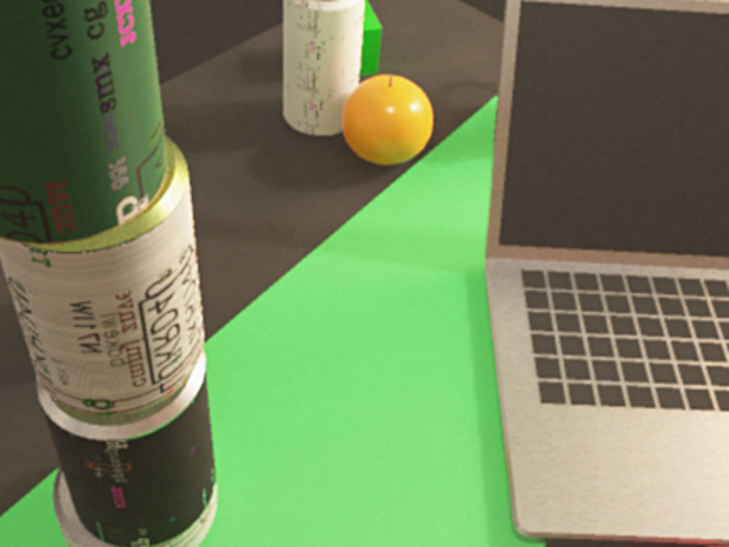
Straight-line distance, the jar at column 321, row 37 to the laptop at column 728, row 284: 349 mm.
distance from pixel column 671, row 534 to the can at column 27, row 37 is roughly 437 mm
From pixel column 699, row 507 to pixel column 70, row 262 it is 391 mm.
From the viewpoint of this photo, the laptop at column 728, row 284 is 650 mm away.
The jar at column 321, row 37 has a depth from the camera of 670 mm.
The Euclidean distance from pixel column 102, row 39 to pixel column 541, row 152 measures 424 mm.
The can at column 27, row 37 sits 244 mm from the camera.
